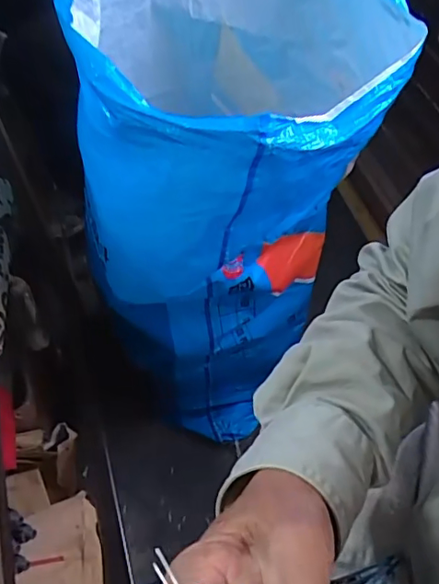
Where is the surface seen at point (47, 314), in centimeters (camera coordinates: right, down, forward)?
(-35.6, 5.0, 112.4)

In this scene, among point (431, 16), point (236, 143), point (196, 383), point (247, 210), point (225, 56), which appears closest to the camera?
point (236, 143)

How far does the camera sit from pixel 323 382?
0.964 feet

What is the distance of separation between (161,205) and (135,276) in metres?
0.140

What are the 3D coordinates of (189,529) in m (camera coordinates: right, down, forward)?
(-0.055, 0.438, 0.957)

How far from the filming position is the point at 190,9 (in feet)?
2.416

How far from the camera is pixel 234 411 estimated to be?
1.058 meters

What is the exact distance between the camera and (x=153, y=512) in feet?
3.203

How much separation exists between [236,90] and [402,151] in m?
0.488

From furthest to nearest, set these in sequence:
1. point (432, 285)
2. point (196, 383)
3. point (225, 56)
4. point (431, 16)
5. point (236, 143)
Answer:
point (431, 16) → point (196, 383) → point (225, 56) → point (236, 143) → point (432, 285)

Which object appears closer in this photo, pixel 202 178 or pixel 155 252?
pixel 202 178

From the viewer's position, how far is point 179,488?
1.008m

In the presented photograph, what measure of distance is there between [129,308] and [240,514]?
0.545 meters

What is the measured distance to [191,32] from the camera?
75.8cm

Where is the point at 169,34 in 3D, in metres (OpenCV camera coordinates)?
(-0.065, -0.343, 0.740)

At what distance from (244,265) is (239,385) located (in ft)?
1.273

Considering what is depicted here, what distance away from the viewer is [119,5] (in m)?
0.692

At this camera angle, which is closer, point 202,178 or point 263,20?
point 202,178

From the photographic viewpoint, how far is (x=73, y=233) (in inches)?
45.03

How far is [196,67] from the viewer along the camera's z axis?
0.790m

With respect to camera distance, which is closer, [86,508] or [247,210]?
[247,210]

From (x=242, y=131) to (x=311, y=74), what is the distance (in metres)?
0.405

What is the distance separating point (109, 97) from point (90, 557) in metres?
0.688
